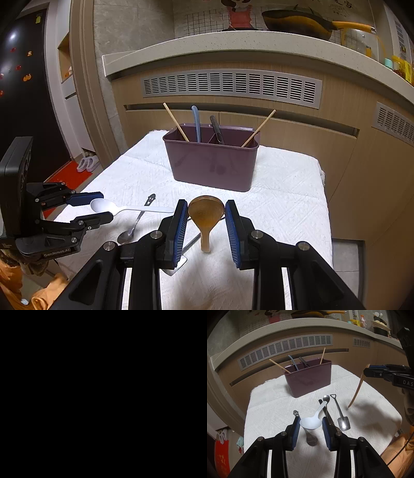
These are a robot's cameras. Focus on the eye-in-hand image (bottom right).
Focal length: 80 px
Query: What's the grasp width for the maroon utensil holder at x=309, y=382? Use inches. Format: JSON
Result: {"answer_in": 4.5}
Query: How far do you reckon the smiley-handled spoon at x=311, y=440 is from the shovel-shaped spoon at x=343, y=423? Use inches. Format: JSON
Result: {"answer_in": 3.9}
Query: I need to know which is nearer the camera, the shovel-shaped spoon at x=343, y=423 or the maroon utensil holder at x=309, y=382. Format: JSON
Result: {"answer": "shovel-shaped spoon"}
